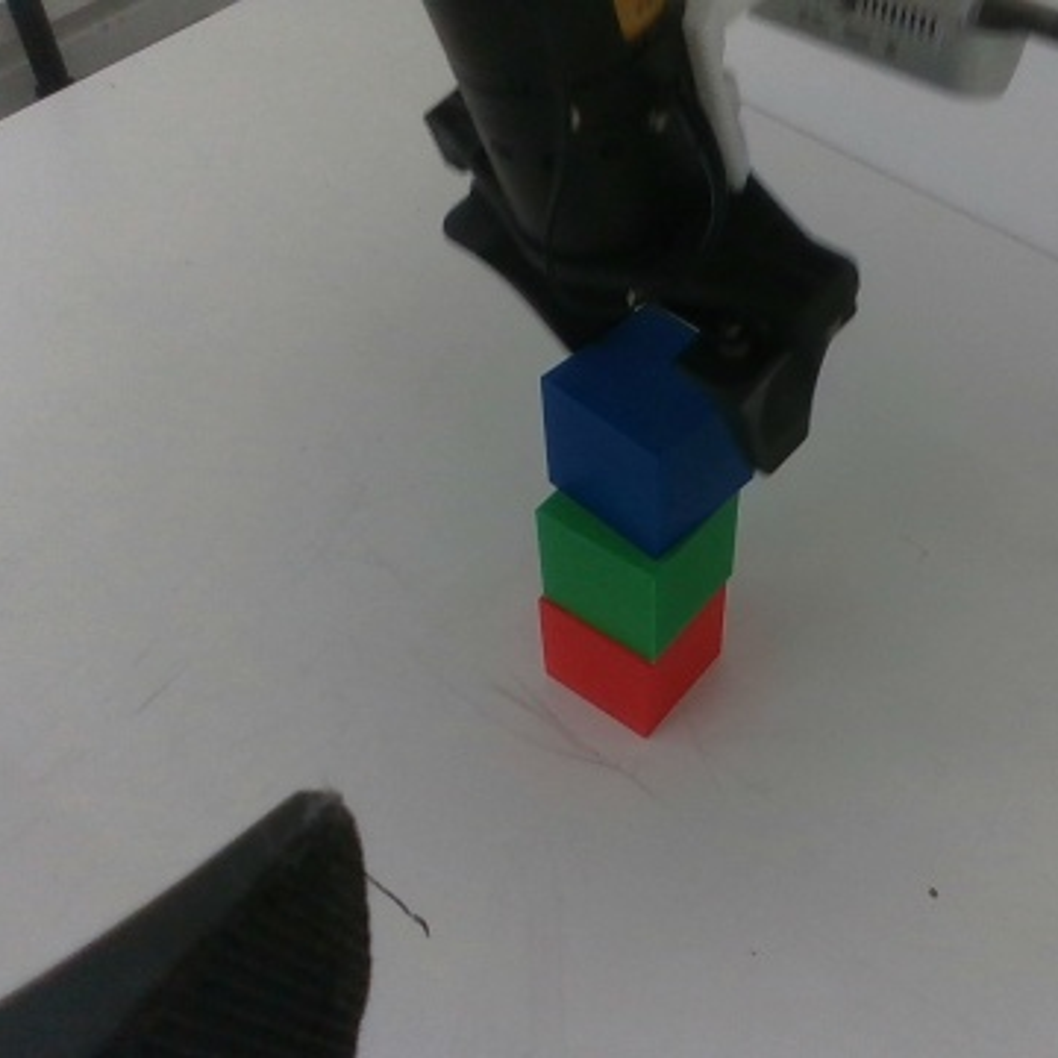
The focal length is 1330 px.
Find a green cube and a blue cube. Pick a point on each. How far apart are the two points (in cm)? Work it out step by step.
Green cube: at (633, 592), depth ≈ 44.7 cm
Blue cube: at (648, 459), depth ≈ 39.7 cm
Gap in the image plane ≈ 4.3 cm
Depth gap = 44.7 - 39.7 = 5.0 cm
Straight-line distance = √(gap in the image plane² + depth gap²) = √(4.3² + 5.0²) = 6.6 cm
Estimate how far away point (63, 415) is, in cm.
60.4
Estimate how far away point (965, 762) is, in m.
0.518
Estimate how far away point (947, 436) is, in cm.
62.8
